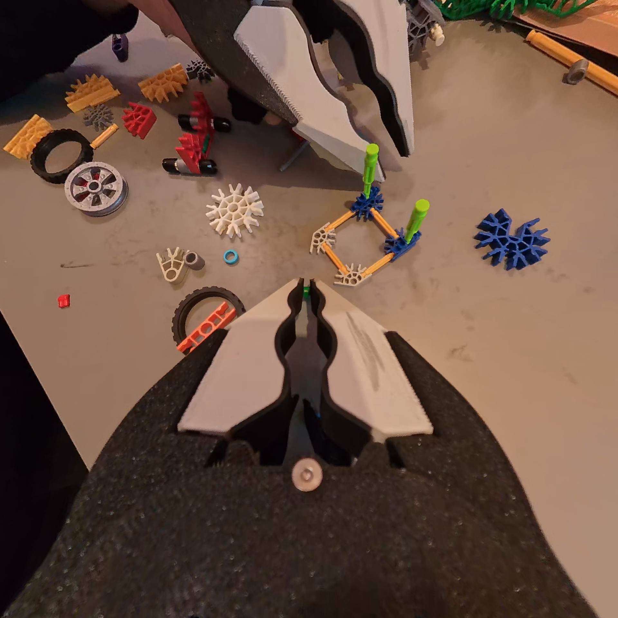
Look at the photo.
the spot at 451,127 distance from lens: 7.1in.
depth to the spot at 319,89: 4.9in.
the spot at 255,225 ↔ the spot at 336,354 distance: 4.8in.
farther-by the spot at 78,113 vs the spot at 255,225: 1.5in.
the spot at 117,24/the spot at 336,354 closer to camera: The spot at 336,354.
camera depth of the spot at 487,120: 7.0in.
